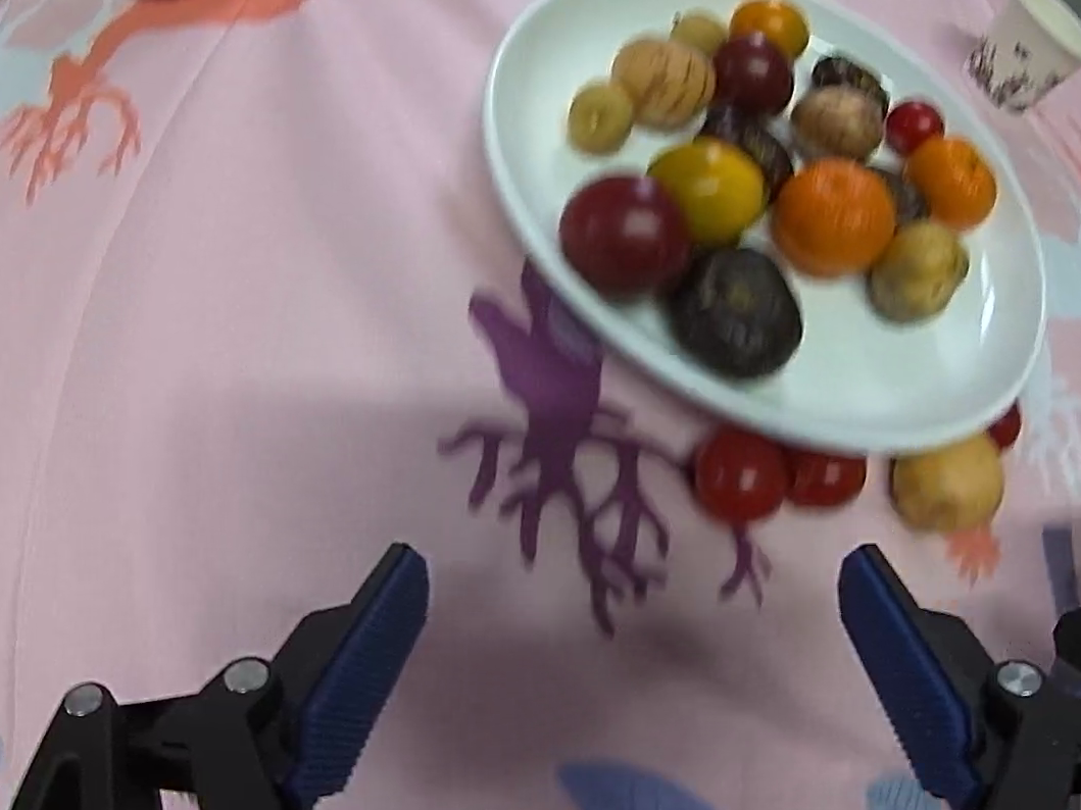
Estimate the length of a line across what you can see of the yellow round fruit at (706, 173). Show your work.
Actual size: about 3.5 cm
Opposite edges: (686, 143), (743, 230)
Size in the image = sqrt((743 - 686)^2 + (230 - 143)^2) = 104 px
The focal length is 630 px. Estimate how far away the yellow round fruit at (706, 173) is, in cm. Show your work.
Depth = focal length * actual size / size in the image = 630 * 3.5 / 104 = 21.2 cm
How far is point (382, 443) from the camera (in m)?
0.18
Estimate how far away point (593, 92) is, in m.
0.21
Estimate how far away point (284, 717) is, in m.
0.07
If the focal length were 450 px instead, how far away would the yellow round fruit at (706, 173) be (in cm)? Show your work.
Depth = focal length * actual size / size in the image = 450 * 3.5 / 104 = 15.1 cm
